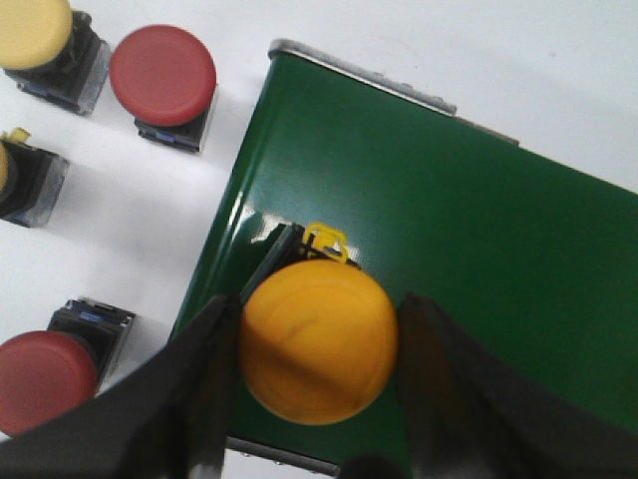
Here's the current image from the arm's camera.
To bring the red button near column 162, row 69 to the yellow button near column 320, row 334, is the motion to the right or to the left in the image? right
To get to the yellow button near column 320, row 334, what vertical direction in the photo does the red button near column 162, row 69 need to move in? down
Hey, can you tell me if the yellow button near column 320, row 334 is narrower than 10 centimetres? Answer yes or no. yes
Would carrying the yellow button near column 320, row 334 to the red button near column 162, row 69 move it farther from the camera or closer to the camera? farther
